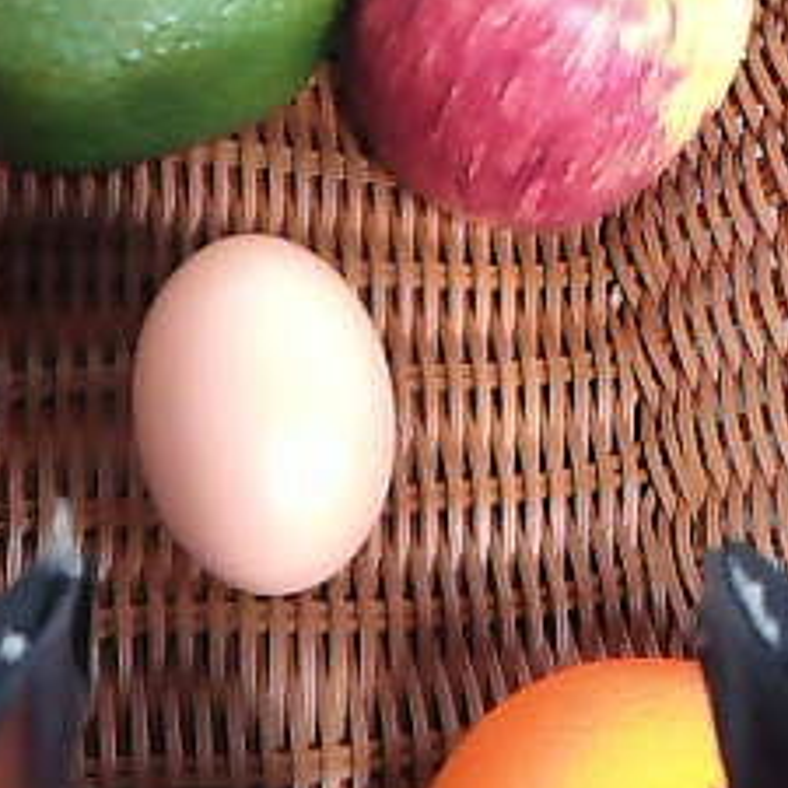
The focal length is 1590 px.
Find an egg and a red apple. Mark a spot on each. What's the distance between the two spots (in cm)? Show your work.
Egg: at (264, 376), depth ≈ 25.4 cm
Red apple: at (551, 8), depth ≈ 26.5 cm
Offset in the image plane ≈ 7.6 cm
Depth offset = 26.5 − 25.4 = 1.1 cm
Straight-line distance = √(offset in the image plane² + depth offset²) = √(7.6² + 1.1²) = 7.7 cm
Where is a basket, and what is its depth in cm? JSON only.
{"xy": [691, 372], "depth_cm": 30.8}
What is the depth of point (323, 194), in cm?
31.7
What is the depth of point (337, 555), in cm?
25.6
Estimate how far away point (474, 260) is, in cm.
32.0
